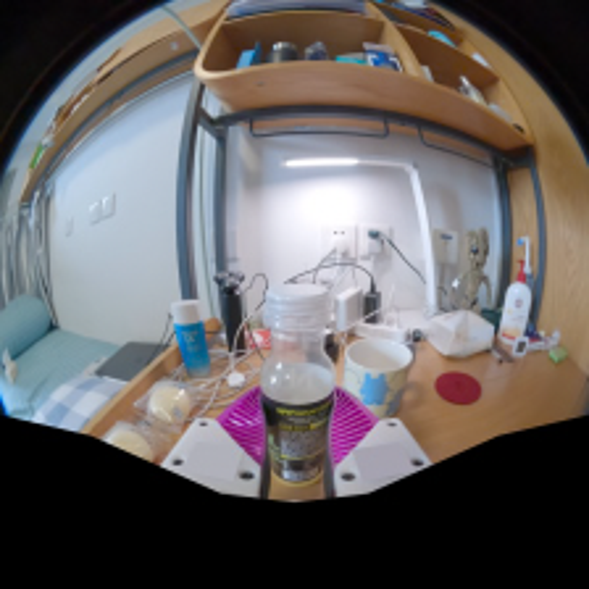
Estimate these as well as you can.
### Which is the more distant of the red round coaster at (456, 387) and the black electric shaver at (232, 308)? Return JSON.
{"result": "black electric shaver"}

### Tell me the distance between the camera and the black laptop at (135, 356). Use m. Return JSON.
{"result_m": 0.555}

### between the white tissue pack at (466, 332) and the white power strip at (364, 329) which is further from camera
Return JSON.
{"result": "white power strip"}

